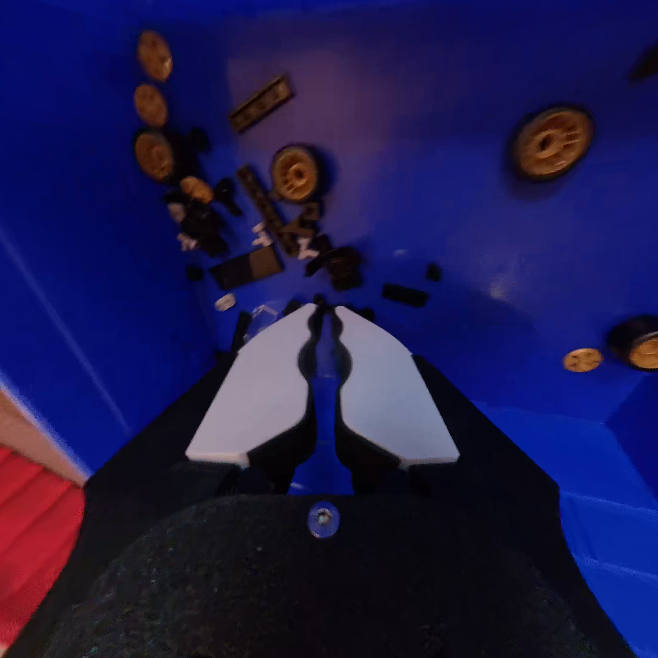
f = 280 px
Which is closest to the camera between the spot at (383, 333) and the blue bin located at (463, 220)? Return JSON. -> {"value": "spot at (383, 333)"}
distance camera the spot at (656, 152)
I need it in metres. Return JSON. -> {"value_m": 0.100}
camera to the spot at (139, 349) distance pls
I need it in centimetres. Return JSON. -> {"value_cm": 15.4}
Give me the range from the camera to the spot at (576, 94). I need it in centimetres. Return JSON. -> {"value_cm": 9.7}
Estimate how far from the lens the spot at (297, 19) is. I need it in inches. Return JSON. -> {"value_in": 4.1}
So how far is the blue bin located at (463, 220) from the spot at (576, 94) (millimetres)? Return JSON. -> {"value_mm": 51}
